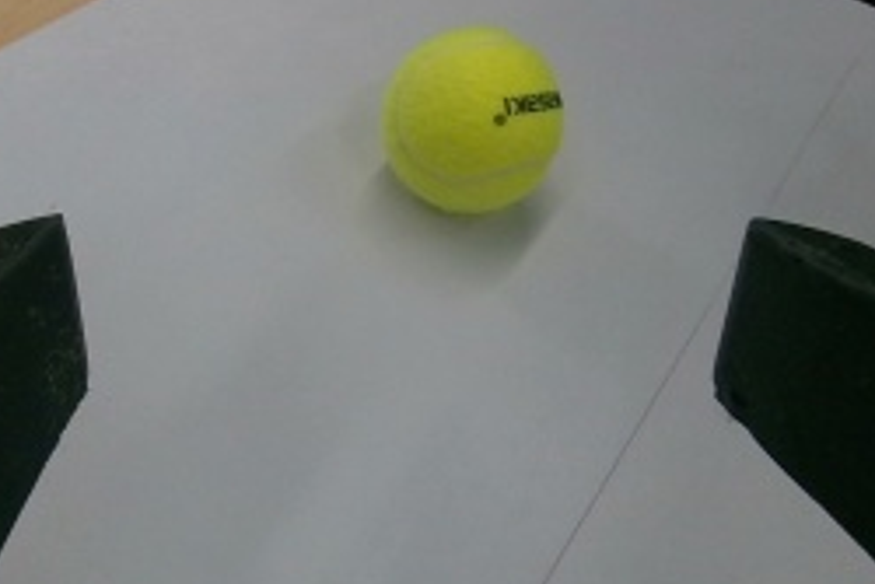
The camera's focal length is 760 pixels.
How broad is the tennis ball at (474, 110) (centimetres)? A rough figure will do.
6 cm.
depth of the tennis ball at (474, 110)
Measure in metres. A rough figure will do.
0.25 m.
